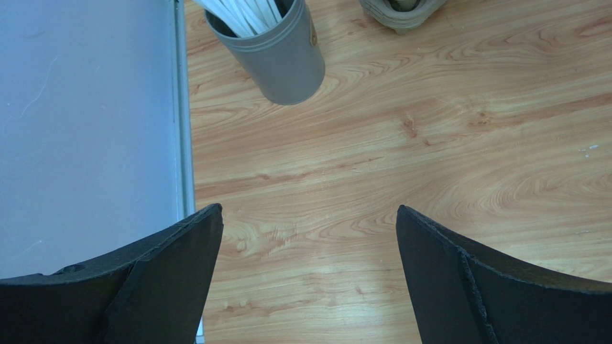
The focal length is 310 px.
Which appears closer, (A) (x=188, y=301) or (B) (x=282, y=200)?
(A) (x=188, y=301)

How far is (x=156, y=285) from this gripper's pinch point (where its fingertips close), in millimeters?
77

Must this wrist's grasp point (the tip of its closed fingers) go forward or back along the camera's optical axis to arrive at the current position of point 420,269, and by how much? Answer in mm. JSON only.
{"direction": "back", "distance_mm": 34}

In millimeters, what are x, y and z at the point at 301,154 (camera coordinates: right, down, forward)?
(-13, -29, 442)

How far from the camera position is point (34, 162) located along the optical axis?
30.9 cm

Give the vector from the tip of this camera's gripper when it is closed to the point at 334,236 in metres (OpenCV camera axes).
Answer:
(0.032, 0.062, 0.258)

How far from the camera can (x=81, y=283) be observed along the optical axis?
0.191 ft

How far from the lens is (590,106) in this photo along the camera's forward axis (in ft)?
1.223

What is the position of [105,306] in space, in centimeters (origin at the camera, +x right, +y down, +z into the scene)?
(-4.3, 2.8, 6.4)

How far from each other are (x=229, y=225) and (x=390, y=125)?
10.41 inches

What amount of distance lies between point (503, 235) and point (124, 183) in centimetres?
48.4

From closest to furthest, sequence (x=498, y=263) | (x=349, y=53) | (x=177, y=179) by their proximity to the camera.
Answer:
(x=498, y=263) < (x=349, y=53) < (x=177, y=179)

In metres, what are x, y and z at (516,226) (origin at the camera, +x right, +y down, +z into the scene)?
(0.243, 0.061, 0.364)

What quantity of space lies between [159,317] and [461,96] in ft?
1.404

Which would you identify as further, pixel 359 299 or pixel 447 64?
pixel 447 64

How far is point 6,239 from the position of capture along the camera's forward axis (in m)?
0.274

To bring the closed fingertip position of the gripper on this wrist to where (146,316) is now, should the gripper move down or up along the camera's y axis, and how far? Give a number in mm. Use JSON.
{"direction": "down", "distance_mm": 18}

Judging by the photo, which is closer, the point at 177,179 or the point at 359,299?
the point at 359,299

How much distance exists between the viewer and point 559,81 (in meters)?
0.386

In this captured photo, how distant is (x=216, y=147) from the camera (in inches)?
18.66

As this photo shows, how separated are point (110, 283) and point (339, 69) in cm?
43.7

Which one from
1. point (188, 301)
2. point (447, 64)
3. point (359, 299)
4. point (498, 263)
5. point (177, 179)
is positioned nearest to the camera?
point (498, 263)

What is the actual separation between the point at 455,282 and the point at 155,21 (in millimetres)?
646

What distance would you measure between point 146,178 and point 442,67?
0.451 meters

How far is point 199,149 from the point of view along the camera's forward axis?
480 mm

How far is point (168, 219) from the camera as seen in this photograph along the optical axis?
482 millimetres

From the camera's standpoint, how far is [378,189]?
0.408 meters
